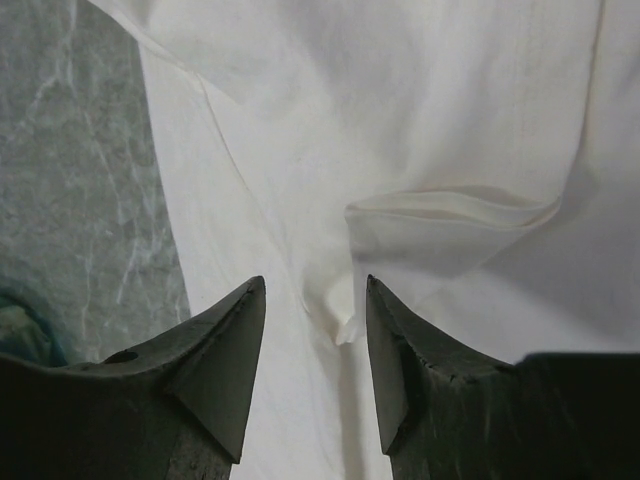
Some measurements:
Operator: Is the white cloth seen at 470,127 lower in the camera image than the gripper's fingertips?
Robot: No.
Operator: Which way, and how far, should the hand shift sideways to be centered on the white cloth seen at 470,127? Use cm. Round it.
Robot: It's 6 cm right.
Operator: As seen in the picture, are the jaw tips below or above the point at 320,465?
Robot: In the picture, the jaw tips are above the point at 320,465.
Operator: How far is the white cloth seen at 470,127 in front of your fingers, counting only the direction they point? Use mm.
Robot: The white cloth seen at 470,127: 47 mm.
